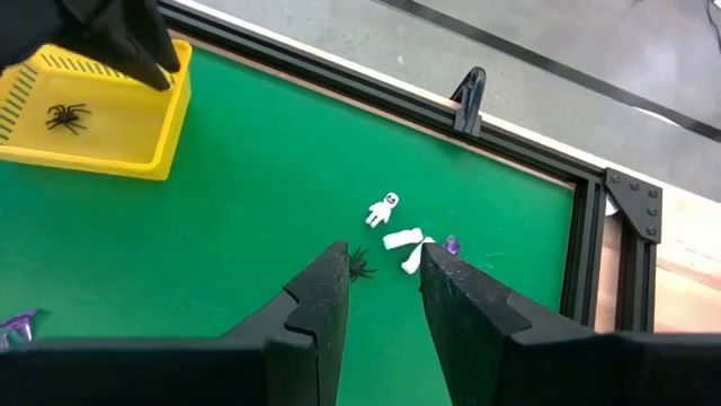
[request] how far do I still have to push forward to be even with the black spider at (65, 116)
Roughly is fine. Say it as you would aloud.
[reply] Twenty-two centimetres
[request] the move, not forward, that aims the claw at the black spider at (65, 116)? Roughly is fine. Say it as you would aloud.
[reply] Twenty-six centimetres to the left, one centimetre up
